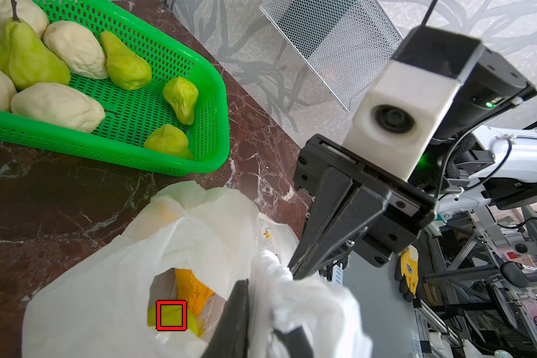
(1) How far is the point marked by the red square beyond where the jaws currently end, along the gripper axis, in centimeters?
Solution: About 8.3 cm.
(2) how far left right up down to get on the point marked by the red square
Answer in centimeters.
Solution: Left: 10.4 cm, then down: 16.0 cm.
